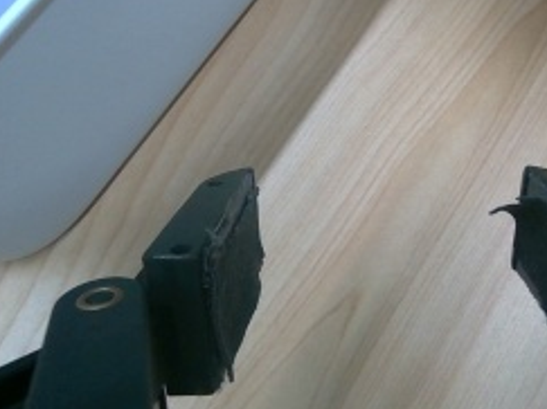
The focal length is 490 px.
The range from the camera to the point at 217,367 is 3.1 inches.
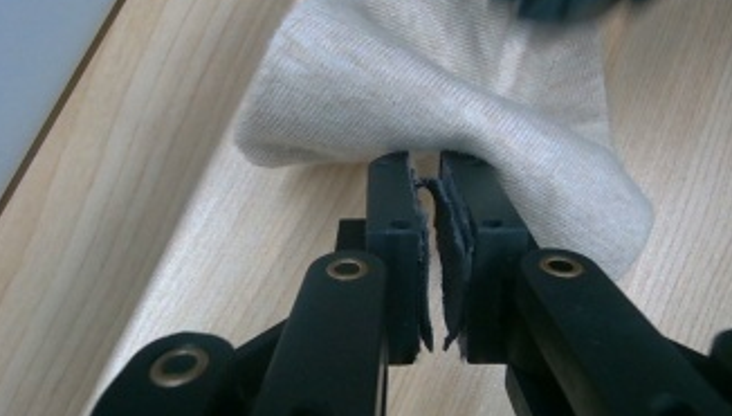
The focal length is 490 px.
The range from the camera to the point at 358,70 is 3.4 inches.
